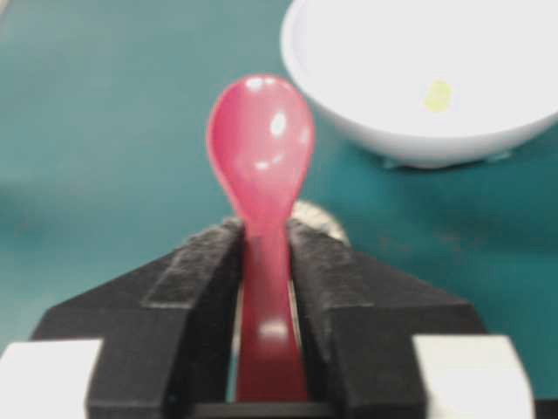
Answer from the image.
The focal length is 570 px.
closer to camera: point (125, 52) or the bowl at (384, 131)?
bowl at (384, 131)
